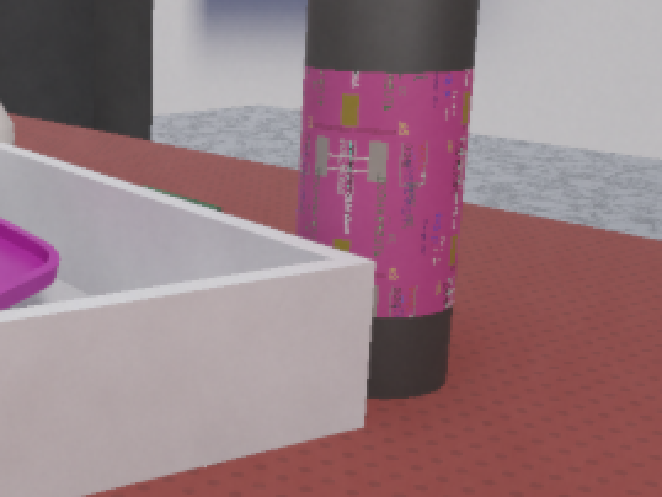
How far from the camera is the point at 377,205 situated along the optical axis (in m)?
0.53

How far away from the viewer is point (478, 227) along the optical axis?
91.9 centimetres

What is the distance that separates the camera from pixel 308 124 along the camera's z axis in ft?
1.77

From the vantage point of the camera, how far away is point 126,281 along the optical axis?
63.8cm

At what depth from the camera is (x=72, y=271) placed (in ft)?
2.26

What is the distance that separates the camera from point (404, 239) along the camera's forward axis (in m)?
0.53

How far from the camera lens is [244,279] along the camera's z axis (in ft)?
1.50
